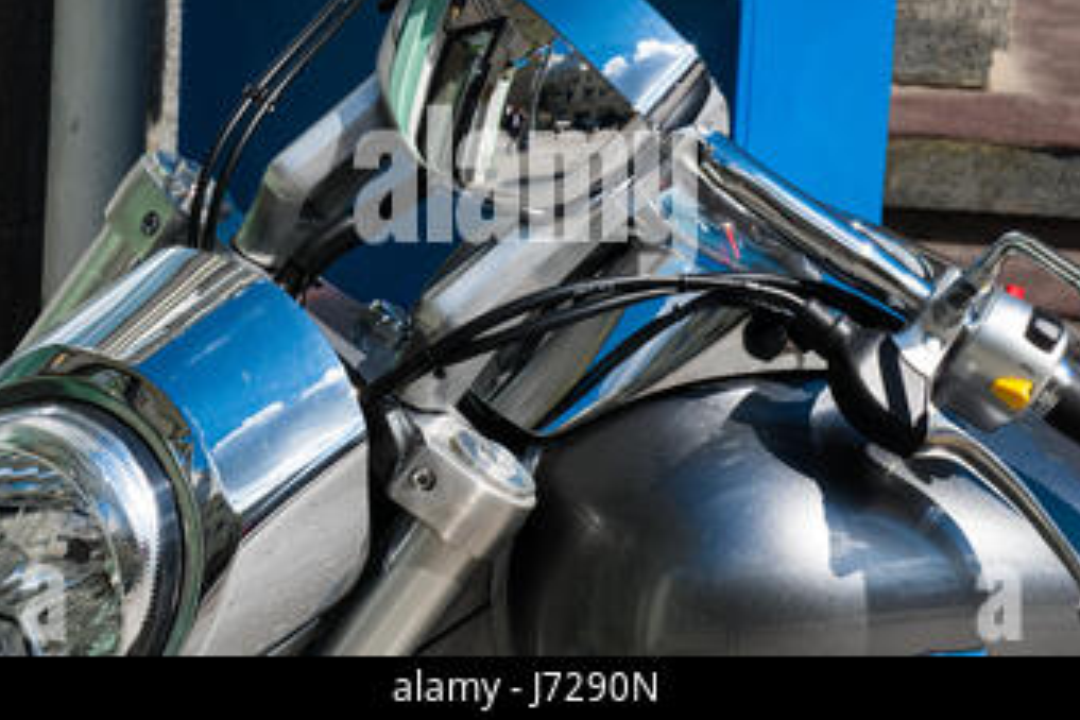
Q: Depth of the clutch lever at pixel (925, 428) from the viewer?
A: Around 180.0 cm
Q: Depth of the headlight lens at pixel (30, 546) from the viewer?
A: Around 177.2 cm
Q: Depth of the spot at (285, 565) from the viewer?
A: Around 176.2 cm
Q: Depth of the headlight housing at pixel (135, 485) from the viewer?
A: Around 174.4 cm
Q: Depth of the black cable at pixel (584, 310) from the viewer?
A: Around 183.5 cm
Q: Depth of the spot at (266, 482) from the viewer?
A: Around 174.3 cm
